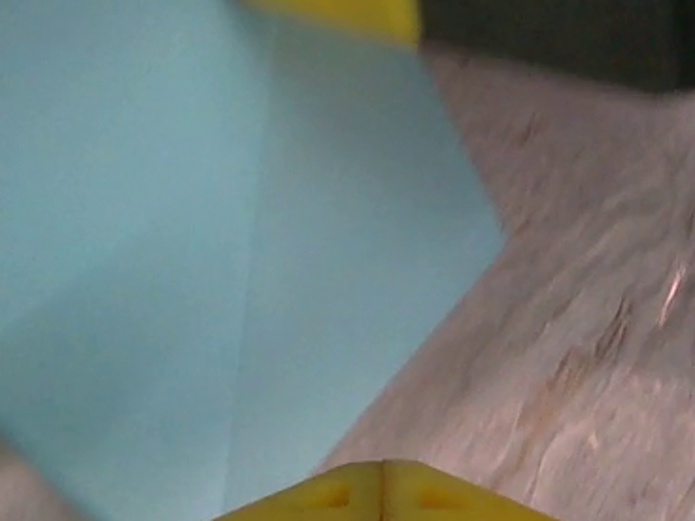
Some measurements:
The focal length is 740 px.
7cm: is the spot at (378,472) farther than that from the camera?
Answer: yes
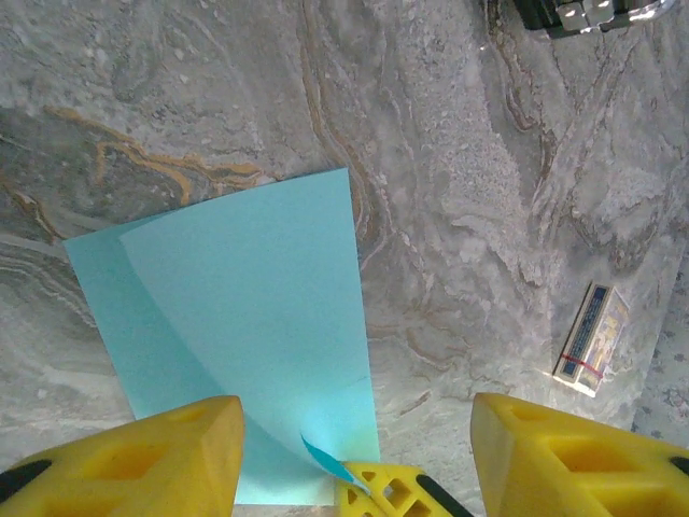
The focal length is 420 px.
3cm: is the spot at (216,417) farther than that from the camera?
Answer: yes
